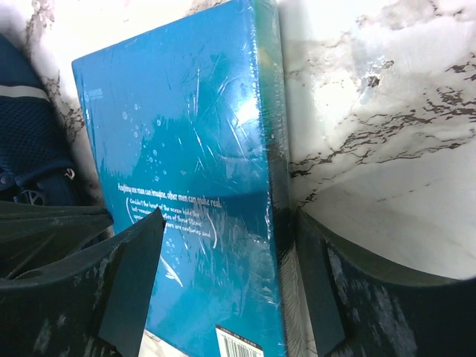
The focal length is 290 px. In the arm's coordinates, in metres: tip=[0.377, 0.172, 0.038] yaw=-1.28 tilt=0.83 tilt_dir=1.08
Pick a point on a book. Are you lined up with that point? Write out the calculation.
Book: pixel (182, 100)
Where the gripper would land if lowered straight down: (228, 218)
Error right in the image: about -0.021 m
Error up in the image: about 0.058 m
Image right, in the arm's axes = (cos(yaw), sin(yaw)) = (cos(-1.28), sin(-1.28)) = (0.287, -0.958)
Image up, in the arm's axes = (-sin(yaw), cos(yaw)) = (0.958, 0.287)
Move = error right * image right + error up * image up = -0.021 * (0.287, -0.958) + 0.058 * (0.958, 0.287) = (0.050, 0.037) m
Target = tip + move = (0.377, 0.172) + (0.050, 0.037) = (0.427, 0.209) m
Length of the move = sqrt(0.050^2 + 0.037^2) = 0.062 m
Lined up (within 0.02 m)? 0.062 >= 0.02, so no
